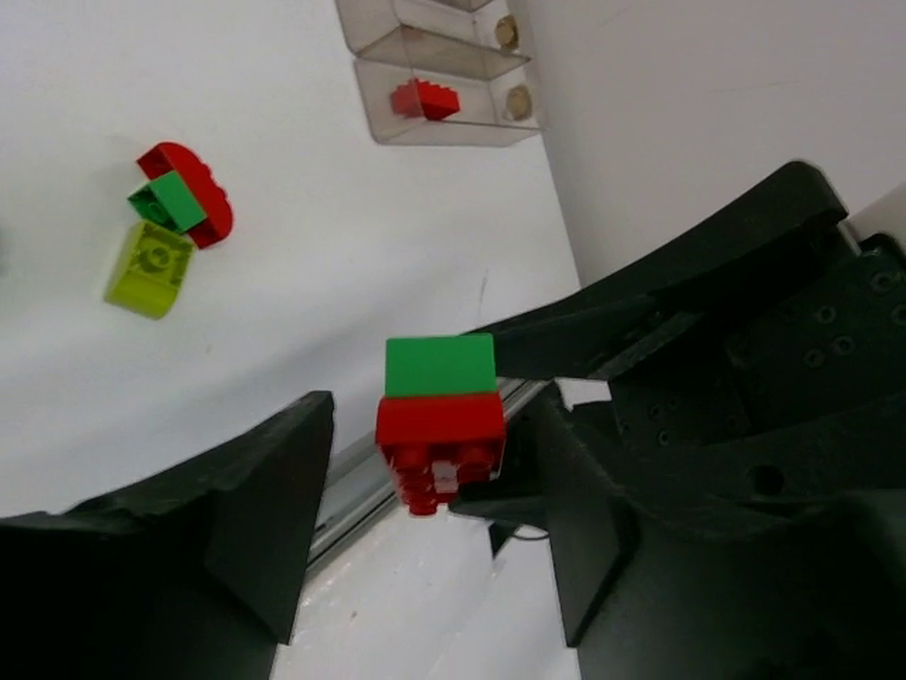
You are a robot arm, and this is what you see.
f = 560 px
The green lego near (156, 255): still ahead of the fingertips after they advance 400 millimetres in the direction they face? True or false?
False.
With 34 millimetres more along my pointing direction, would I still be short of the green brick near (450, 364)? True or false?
False.
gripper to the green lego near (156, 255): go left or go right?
left
